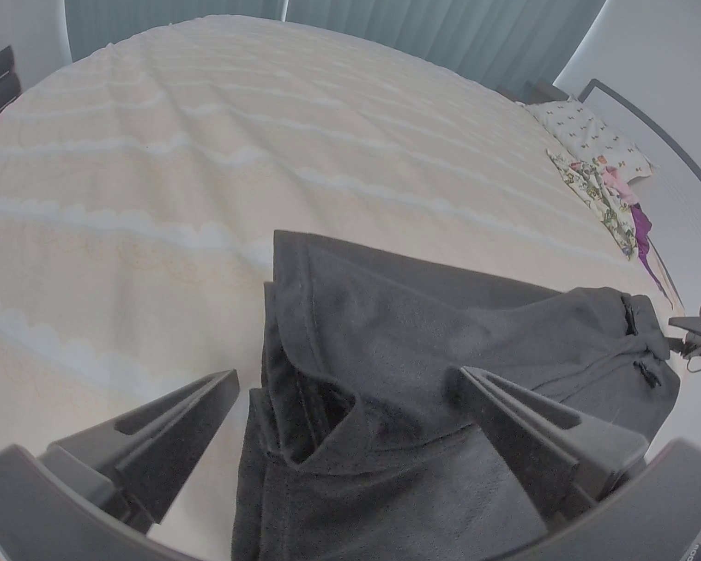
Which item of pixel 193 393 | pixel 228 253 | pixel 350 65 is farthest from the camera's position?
pixel 350 65

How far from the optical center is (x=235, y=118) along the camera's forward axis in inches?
6.80

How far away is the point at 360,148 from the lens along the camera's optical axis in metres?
0.202

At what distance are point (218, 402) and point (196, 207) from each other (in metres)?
0.107

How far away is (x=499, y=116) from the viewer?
21.70 inches

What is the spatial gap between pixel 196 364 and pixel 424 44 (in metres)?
1.673

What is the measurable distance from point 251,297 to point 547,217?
367 mm

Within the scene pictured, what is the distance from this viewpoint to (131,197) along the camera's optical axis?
11.0 cm

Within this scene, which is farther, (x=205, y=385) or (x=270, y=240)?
(x=270, y=240)

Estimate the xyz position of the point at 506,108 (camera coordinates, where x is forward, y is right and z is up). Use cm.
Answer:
(71.9, 64.5, 68.1)

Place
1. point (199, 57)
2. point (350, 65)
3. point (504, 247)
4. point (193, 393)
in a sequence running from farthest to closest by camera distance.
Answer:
point (350, 65), point (199, 57), point (504, 247), point (193, 393)

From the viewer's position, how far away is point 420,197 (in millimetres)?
190

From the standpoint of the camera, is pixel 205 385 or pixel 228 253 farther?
pixel 228 253

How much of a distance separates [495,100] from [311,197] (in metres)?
1.104

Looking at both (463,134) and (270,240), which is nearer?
(270,240)

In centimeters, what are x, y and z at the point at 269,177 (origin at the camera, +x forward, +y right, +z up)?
(14.6, -5.4, 6.8)

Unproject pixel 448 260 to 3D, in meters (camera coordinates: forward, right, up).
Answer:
(0.162, 0.069, 0.014)

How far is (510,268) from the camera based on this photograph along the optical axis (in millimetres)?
183

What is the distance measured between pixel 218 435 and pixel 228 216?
109mm

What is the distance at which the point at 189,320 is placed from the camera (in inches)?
3.76

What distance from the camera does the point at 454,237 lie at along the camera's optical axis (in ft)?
0.582

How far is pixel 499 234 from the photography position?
20.1cm

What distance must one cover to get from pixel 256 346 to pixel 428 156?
0.247m
